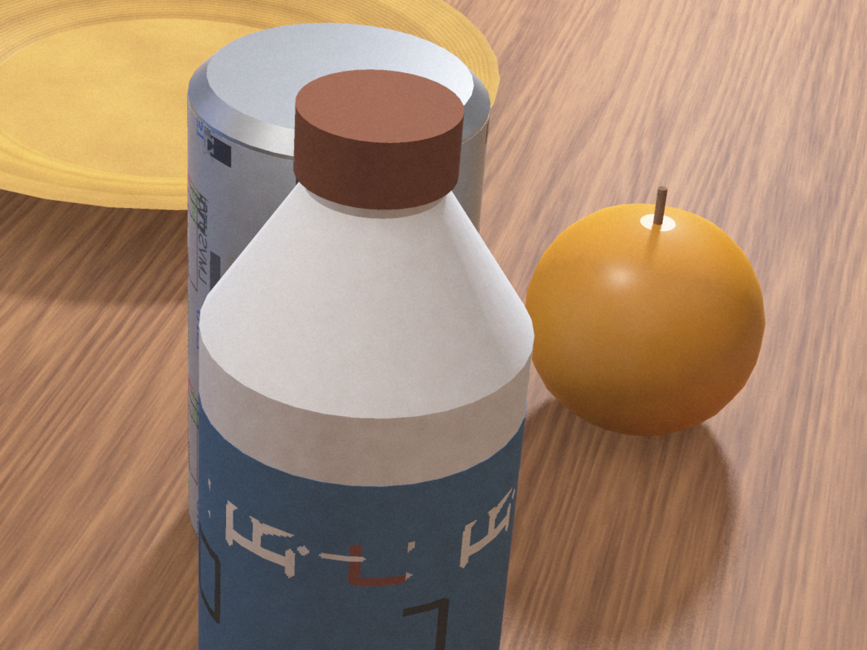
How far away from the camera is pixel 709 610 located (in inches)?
17.77

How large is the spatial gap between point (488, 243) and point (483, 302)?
0.258 meters

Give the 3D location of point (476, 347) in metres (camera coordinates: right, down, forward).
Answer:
(0.008, 0.004, 0.337)

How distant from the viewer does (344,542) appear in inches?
13.51

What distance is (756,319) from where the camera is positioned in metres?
0.490

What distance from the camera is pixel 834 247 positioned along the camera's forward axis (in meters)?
0.611

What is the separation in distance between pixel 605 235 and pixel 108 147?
211mm

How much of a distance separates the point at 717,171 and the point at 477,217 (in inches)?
9.99

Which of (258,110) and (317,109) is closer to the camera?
(317,109)

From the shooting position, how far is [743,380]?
1.626 feet

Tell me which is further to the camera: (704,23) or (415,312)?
(704,23)

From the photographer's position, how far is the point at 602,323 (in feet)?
1.567

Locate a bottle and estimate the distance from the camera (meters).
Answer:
(362,394), 0.329 meters

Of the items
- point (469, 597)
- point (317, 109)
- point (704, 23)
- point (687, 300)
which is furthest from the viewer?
point (704, 23)

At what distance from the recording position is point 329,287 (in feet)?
1.081

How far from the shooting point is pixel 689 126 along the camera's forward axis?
681mm

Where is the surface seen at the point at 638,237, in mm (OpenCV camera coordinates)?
(53, -23, 485)

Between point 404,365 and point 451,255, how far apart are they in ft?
0.073
